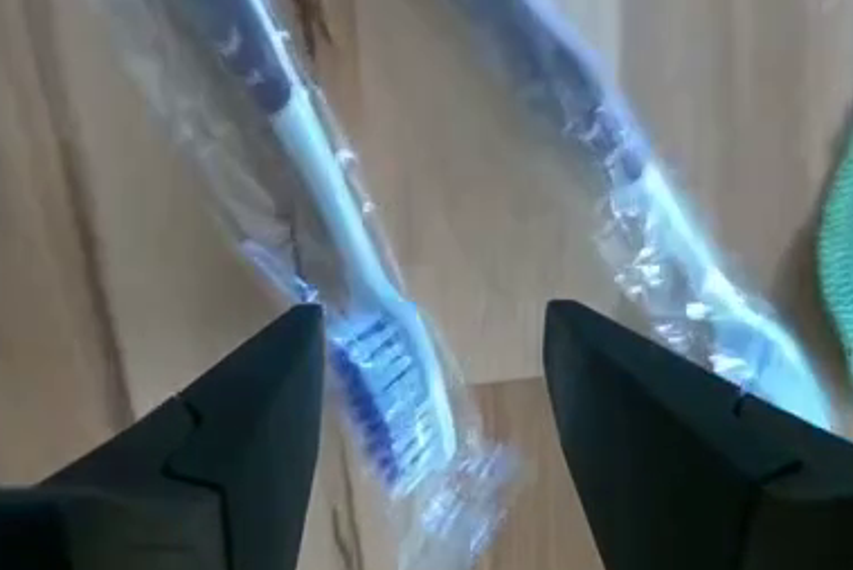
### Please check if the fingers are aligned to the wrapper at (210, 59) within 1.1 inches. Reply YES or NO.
NO

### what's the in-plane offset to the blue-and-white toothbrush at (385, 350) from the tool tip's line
left 0.4 inches; down 0.3 inches

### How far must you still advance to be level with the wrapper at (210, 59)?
0.5 inches

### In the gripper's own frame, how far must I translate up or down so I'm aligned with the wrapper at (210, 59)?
up 1.5 inches

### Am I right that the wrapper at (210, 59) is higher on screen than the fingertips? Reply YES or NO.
YES

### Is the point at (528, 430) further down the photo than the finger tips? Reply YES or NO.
YES

